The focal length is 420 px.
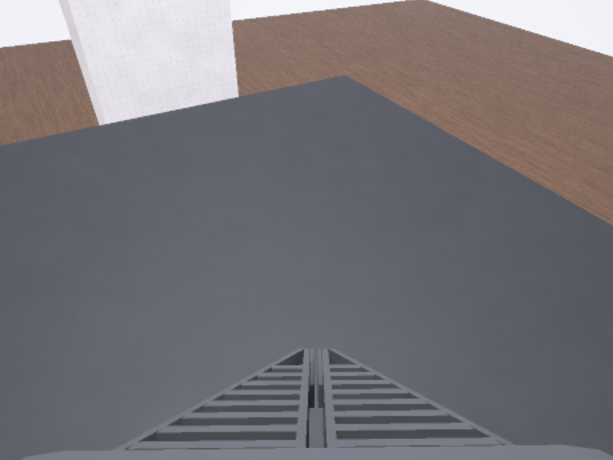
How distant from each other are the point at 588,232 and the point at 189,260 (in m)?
0.39

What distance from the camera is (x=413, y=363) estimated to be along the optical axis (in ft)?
0.97

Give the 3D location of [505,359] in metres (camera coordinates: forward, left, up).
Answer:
(0.299, -0.146, -0.094)

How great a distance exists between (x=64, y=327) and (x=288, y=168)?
0.901ft

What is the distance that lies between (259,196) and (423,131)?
26.4cm

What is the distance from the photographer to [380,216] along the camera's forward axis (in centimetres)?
42.4

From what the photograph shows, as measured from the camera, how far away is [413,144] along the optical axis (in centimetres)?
54.0

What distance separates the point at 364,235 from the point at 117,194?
26.1cm

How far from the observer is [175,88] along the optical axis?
1281mm

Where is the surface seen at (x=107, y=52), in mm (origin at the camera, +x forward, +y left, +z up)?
(1134, 530, 473)

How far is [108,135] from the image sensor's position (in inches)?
21.34

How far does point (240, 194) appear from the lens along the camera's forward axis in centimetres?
45.0

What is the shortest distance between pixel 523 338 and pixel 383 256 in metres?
0.13

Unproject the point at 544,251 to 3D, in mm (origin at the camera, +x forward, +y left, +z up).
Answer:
(388, -226, -20)

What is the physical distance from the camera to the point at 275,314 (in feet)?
1.08

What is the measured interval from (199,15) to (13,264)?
1051mm

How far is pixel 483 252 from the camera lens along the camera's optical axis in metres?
0.39

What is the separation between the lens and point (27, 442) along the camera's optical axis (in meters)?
0.26
